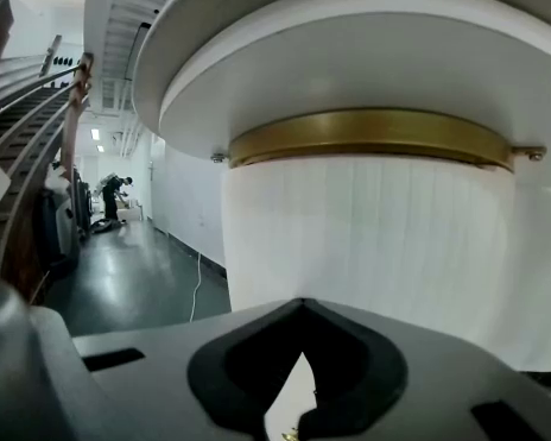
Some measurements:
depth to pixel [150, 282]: 1.4 m
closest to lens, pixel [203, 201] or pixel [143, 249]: pixel [203, 201]
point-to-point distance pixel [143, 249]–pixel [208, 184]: 1.5 m
